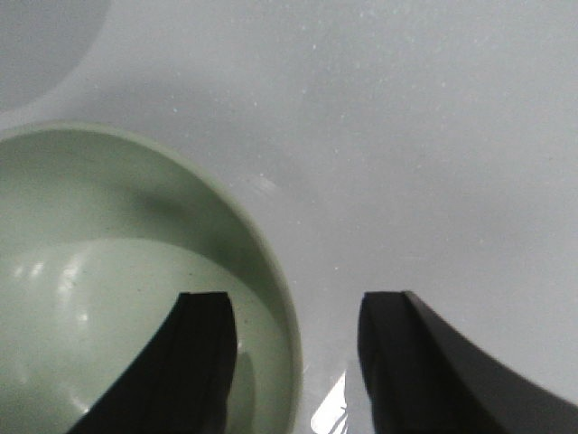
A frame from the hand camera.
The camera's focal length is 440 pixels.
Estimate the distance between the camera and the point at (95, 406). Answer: 7.4 cm
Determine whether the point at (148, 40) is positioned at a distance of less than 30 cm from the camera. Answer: Yes
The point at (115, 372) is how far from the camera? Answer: 17.6 cm
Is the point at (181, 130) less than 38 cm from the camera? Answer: Yes
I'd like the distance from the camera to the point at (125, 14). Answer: 18.5 cm
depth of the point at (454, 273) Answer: 16.8 cm
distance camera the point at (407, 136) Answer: 17.0 cm
